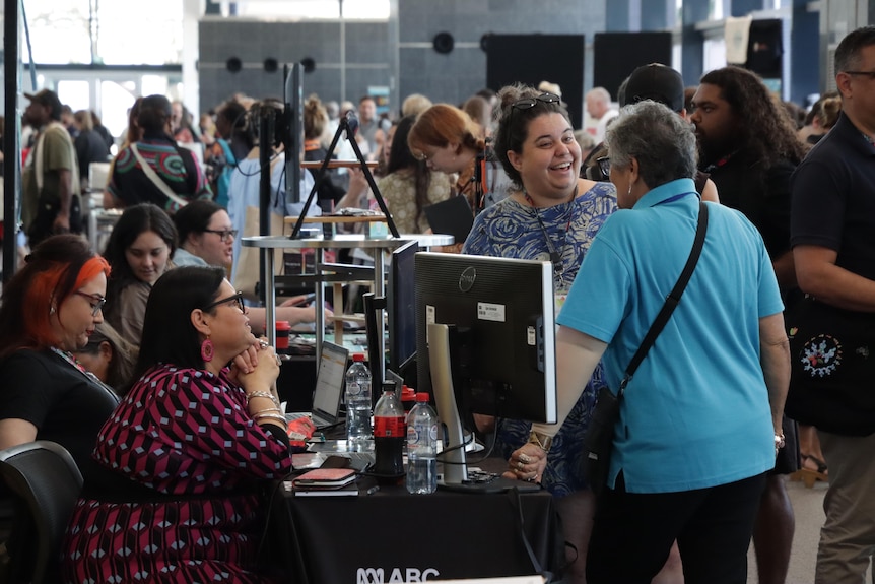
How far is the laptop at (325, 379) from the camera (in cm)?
613.5
